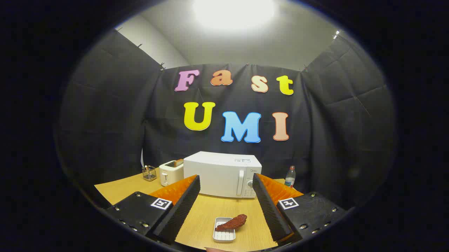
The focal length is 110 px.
distance from camera to the point at (164, 127)? Answer: 101.4 centimeters from the camera.
distance from camera to the shut microwave at (222, 173)? Answer: It's 52.1 centimeters away.
Compare the depth of the point at (203, 189) and the point at (232, 124). Which is farther? Answer: The point at (232, 124) is the more distant one.
Find the difference in distance from the camera, the point at (285, 58) versus the point at (308, 65). Answer: By about 94.5 centimeters.
